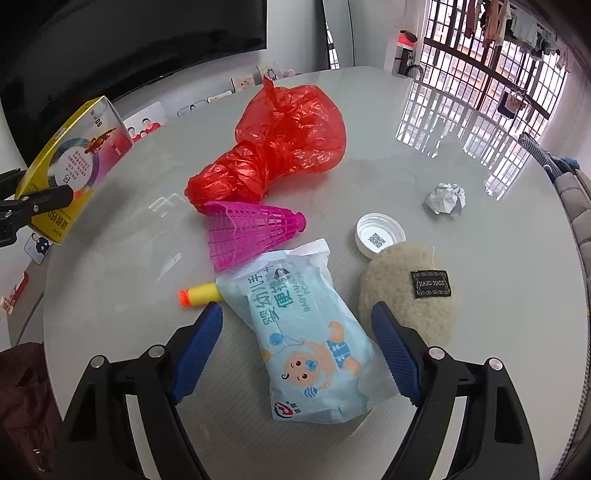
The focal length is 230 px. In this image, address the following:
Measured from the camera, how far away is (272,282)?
104mm

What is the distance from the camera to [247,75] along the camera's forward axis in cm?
103.6

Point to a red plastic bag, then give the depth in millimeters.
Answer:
[281,144], 159 millimeters

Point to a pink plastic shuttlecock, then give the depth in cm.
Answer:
(248, 229), 13.6 cm

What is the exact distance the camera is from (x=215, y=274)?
0.15 metres

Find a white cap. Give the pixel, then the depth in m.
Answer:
(379, 236), 0.161 m

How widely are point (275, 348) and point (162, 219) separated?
0.515 feet

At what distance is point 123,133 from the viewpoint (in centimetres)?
13.4

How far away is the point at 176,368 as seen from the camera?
2.57 inches

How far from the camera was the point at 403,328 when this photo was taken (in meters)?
0.09

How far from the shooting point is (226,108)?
1.041ft

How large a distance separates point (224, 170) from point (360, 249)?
0.11 m

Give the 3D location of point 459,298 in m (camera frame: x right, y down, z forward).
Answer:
(0.092, 0.026, 0.101)

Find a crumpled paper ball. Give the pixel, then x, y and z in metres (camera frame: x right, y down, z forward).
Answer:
[445, 198], at (0.141, -0.051, 0.176)

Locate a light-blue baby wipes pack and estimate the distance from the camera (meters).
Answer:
(307,332), 0.096 meters

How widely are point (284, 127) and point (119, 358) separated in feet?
0.71

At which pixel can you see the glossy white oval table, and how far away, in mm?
(480,332), 128 mm

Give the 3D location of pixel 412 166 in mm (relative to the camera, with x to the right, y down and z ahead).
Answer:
(142, -104, 236)

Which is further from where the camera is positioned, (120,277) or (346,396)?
(120,277)

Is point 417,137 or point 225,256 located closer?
point 225,256

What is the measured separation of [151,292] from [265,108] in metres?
0.17

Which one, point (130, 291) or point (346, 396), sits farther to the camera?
point (130, 291)

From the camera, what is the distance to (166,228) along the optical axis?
173mm
